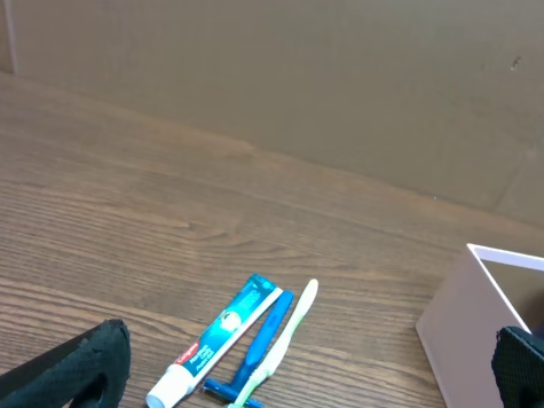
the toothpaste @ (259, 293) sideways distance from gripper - left by 1.8 inches
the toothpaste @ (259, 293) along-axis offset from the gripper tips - 7.1 inches
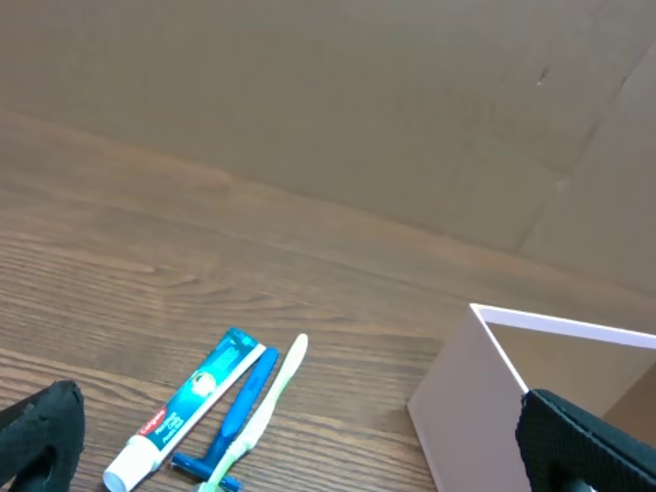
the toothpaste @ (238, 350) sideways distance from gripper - left by 1.9 inches
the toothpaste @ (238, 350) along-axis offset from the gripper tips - 7.2 inches
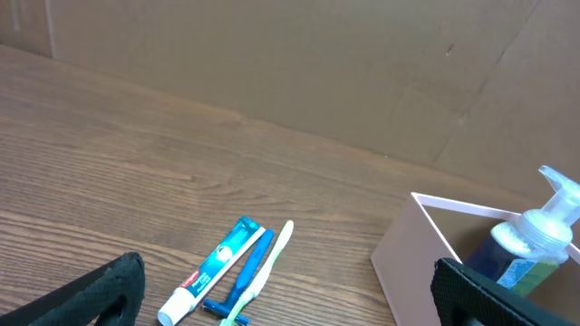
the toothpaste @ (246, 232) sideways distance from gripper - left by 1.9 inches
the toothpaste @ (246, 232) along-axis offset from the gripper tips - 7.2 inches
